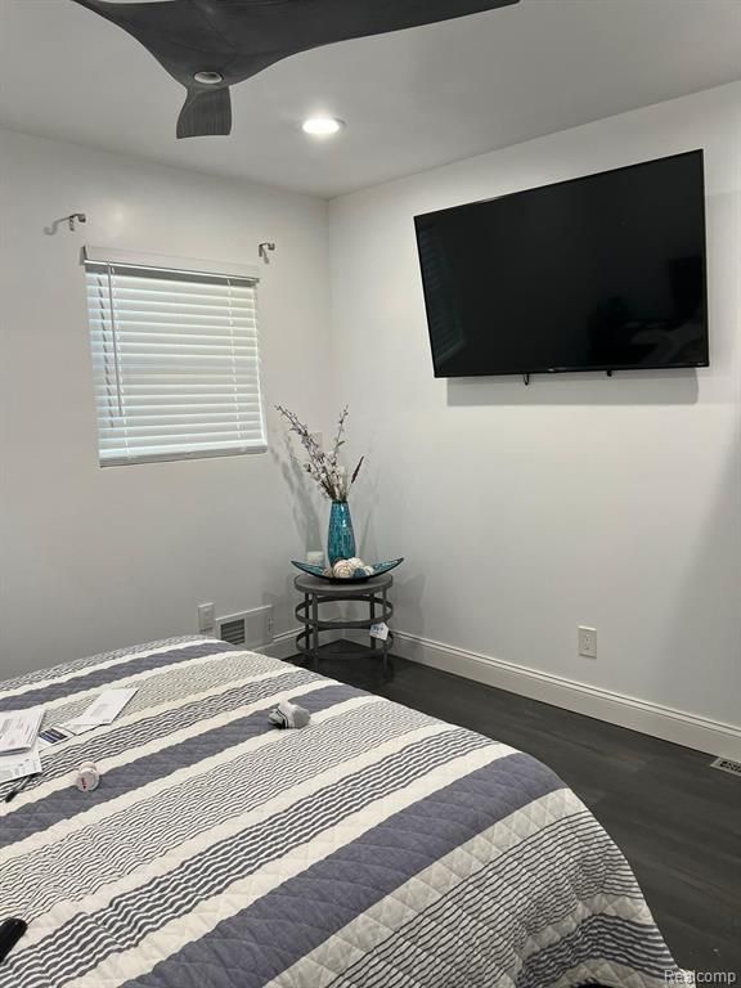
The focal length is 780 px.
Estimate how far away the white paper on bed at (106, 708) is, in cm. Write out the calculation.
Edges: (76, 735), (133, 686)
Real size ~ 20.2 cm
Size in pixels = sqrt((133 - 76)**2 + (735 - 686)**2) = 75 px
Distance = focal length * real size / size in pixels = 780 * 20.2 / 75 = 210.1 cm
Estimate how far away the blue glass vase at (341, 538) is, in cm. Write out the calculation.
Edges: (333, 501), (333, 566)
Real size ~ 32.7 cm
Size in pixels = 566 - 501 = 65 px
Distance = focal length * real size / size in pixels = 780 * 32.7 / 65 = 392.4 cm
